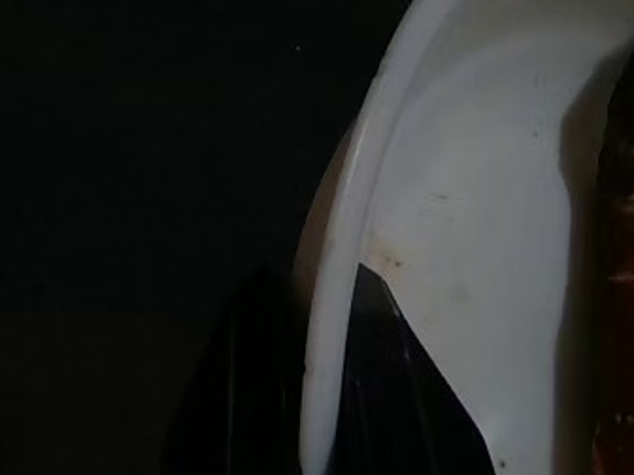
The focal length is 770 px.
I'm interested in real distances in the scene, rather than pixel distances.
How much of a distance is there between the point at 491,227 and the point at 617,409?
35 millimetres

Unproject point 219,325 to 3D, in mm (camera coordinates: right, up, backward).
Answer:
(-10, -9, -79)

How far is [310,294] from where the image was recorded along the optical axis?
0.08 meters

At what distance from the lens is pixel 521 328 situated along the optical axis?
0.14m

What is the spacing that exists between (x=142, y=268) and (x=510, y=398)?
1.727 ft

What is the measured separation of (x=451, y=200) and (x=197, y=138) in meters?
0.53

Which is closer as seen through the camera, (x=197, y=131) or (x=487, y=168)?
(x=487, y=168)

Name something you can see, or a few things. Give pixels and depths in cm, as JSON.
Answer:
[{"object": "white plate", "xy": [457, 200], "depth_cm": 12.7}]

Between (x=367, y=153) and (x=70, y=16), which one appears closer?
(x=367, y=153)

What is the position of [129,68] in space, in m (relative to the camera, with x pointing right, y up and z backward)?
(-0.157, 0.141, -0.618)

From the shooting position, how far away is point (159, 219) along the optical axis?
633 mm

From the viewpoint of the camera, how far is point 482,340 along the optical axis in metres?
0.13

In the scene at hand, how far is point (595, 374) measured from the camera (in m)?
0.14

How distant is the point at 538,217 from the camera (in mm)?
136

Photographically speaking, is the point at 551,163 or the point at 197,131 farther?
the point at 197,131

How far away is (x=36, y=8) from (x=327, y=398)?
1.979 feet

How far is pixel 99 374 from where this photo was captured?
622mm

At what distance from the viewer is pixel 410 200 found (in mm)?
121
